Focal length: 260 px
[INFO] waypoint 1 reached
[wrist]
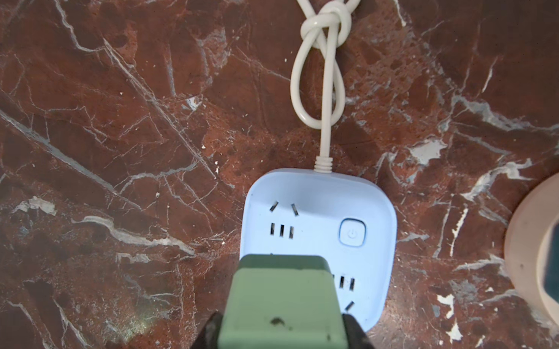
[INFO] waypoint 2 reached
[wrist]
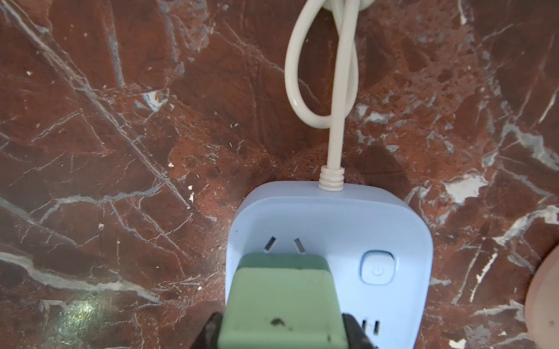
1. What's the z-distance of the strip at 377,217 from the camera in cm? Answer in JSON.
{"estimate_cm": 11.5}
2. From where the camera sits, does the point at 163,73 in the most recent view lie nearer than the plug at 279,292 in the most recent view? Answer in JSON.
{"estimate": false}
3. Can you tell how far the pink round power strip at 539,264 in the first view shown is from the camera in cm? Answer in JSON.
{"estimate_cm": 14.2}
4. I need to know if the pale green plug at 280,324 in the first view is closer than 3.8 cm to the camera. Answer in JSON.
{"estimate": false}
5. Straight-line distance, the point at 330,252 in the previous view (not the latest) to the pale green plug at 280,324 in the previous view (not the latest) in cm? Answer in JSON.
{"estimate_cm": 8.8}
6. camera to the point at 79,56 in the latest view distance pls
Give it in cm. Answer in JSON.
{"estimate_cm": 13.2}
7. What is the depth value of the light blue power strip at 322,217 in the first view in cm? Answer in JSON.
{"estimate_cm": 16.1}
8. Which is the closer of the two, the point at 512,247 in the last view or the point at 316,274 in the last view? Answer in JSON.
{"estimate": "point at 316,274 in the last view"}
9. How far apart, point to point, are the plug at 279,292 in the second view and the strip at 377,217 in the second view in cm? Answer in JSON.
{"estimate_cm": 5.5}
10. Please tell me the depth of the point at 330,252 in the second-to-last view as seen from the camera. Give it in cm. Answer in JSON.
{"estimate_cm": 16.2}
